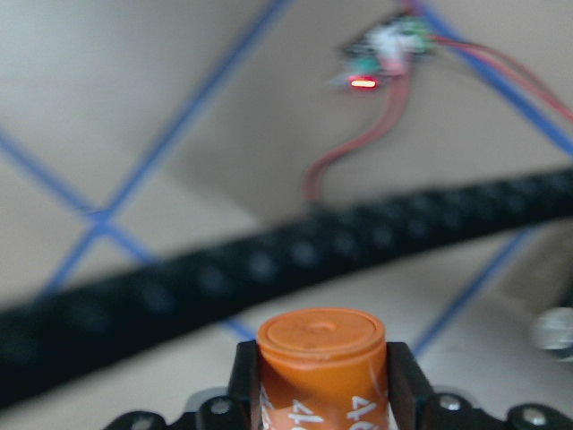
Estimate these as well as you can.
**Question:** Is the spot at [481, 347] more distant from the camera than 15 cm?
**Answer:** Yes.

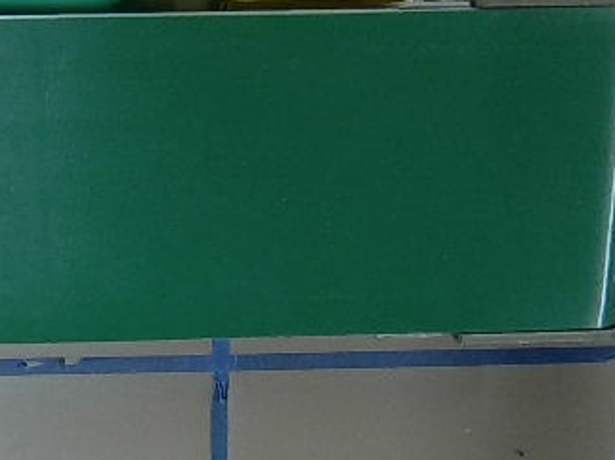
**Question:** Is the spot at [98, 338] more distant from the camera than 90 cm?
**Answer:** No.

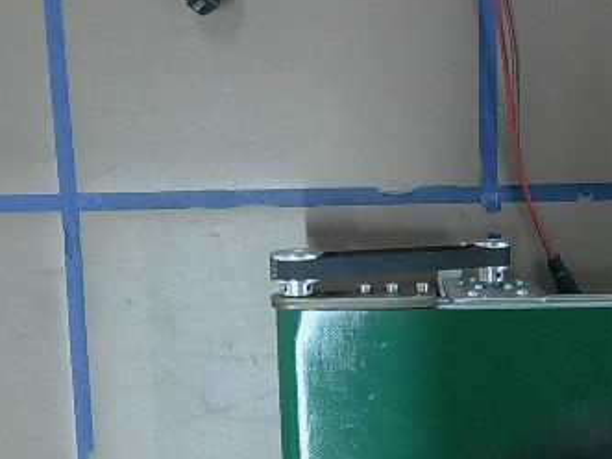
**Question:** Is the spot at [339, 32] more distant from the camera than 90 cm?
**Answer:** No.

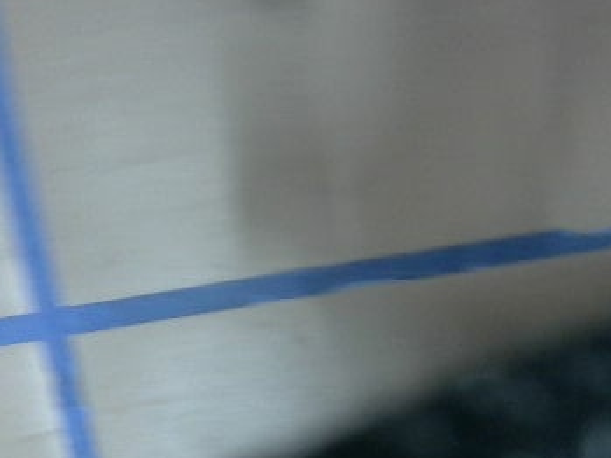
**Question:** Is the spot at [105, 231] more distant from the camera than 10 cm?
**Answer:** Yes.

